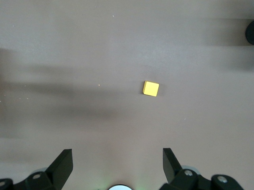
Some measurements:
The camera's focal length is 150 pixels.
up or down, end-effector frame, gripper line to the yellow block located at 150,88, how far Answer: Up: 3.6 centimeters.
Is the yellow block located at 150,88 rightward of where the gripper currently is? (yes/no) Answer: Yes.
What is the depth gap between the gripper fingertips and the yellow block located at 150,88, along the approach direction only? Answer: 43.2 centimeters.
